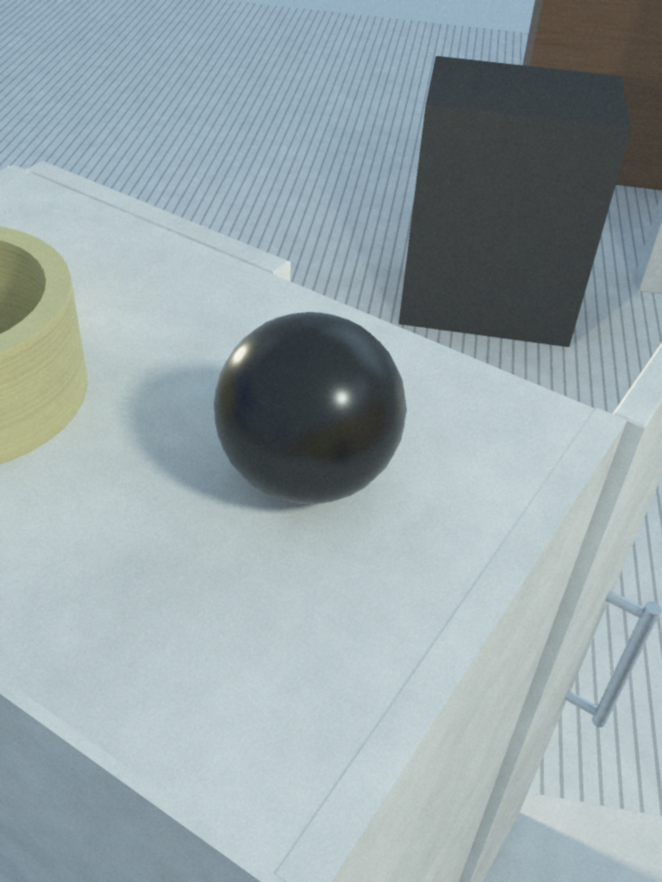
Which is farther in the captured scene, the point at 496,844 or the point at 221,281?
the point at 496,844

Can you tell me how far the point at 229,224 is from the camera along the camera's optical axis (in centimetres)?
297.3

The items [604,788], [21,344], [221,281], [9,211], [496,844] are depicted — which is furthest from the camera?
[604,788]

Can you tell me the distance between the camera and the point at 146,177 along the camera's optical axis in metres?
3.168

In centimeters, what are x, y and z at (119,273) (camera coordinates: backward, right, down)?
(-43.5, -10.0, -7.9)

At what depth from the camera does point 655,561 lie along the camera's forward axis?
203.0 cm

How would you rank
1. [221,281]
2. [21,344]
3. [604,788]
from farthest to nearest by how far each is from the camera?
[604,788] > [221,281] > [21,344]

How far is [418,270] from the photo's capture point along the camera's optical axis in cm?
248.8

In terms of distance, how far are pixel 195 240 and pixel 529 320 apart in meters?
2.181

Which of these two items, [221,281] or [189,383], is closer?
[189,383]

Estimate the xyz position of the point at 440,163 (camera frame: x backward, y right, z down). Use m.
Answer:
(-2.273, 0.270, -0.684)

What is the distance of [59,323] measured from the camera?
0.333 m

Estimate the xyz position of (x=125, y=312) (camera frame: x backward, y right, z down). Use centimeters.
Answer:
(-41.3, -9.2, -5.8)

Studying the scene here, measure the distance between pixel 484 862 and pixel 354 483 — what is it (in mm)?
559

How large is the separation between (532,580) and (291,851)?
134mm

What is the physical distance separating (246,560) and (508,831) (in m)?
0.707

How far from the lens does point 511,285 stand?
8.118 ft

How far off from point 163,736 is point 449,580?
0.350ft

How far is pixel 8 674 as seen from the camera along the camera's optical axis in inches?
10.91

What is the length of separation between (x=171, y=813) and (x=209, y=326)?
8.65 inches

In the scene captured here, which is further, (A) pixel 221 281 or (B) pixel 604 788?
(B) pixel 604 788

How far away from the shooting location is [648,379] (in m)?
0.397

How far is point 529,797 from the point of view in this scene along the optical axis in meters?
0.936
